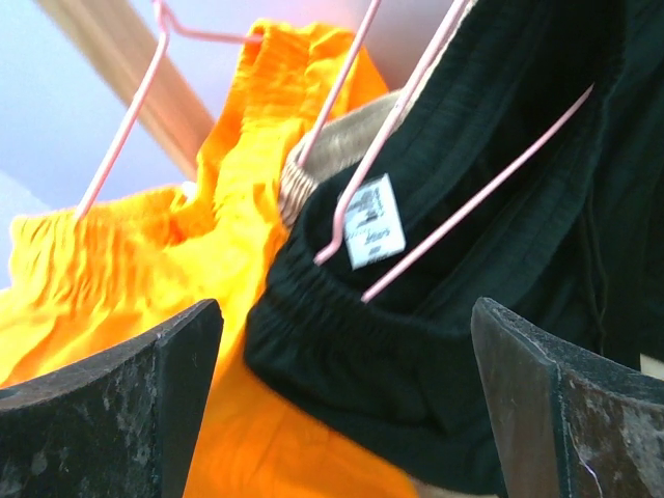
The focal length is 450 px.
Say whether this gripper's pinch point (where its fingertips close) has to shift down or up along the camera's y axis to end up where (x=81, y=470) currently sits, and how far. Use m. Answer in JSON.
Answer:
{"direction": "down", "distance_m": 0.018}

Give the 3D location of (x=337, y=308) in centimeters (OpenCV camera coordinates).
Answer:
(0.3, 2.6, 19.3)

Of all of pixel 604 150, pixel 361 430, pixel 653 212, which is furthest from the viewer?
pixel 653 212

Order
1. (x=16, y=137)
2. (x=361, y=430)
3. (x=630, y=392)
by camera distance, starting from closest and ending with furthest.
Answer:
(x=630, y=392), (x=361, y=430), (x=16, y=137)

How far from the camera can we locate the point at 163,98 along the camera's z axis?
31.0 centimetres

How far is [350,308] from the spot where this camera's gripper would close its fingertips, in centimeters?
4.5

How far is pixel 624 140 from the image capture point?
12.47 inches

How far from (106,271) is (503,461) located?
0.19 metres

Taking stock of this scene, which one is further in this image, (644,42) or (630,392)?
(644,42)

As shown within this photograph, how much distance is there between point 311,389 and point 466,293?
0.344 ft

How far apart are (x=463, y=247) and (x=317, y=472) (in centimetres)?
23.3

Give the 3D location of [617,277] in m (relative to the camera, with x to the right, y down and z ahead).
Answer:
(0.249, 0.025, 0.372)

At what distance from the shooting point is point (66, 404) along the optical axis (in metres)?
0.07

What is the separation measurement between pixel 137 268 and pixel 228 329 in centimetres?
5.7

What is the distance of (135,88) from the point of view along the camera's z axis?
0.960 feet

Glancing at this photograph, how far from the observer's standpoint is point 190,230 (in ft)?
0.96

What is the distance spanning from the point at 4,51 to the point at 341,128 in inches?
16.98

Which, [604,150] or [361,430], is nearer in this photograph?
[361,430]

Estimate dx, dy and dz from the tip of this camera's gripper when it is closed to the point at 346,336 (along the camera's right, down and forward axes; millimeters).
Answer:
(1, 21, 59)

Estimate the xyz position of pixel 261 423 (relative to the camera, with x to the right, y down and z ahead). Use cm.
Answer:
(-4.4, 11.2, 29.1)

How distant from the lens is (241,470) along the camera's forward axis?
28.9 centimetres

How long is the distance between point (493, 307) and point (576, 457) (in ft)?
0.20

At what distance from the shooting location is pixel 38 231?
0.22 meters

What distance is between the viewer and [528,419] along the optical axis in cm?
9.6

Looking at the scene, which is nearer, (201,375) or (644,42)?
(201,375)

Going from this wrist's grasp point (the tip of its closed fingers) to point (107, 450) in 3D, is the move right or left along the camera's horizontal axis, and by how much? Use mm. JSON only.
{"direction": "left", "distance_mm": 47}

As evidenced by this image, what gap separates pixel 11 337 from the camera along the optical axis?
0.637 feet
